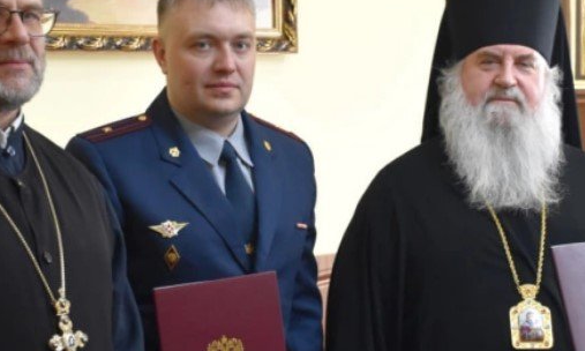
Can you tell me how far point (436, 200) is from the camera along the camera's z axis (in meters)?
2.61

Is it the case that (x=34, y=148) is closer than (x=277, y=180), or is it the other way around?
(x=34, y=148)

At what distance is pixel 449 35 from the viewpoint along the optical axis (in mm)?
2795

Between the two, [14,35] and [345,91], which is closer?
[14,35]

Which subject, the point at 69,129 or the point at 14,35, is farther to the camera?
the point at 69,129

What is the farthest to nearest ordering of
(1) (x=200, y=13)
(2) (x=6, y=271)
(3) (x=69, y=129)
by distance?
(3) (x=69, y=129), (1) (x=200, y=13), (2) (x=6, y=271)

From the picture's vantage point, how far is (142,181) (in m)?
2.47

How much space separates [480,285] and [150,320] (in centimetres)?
72

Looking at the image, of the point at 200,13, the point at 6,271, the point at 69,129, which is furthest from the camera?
the point at 69,129

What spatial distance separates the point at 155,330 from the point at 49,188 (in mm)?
471

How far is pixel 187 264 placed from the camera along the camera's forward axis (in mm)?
2440

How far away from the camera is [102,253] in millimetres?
2147

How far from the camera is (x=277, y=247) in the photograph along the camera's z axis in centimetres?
255

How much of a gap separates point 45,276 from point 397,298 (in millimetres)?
866

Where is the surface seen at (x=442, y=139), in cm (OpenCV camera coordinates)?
(36, -9, 273)

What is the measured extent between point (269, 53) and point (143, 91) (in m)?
0.51

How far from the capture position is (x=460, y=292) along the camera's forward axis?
2493 millimetres

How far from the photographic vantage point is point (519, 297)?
97.8 inches

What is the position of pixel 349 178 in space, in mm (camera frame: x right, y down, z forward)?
(227, 11, 4587)

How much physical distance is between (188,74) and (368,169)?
2185 mm

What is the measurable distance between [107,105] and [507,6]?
6.06 feet

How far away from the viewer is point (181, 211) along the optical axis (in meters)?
2.46

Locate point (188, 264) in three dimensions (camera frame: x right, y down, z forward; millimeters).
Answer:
(-217, 189, 2440)
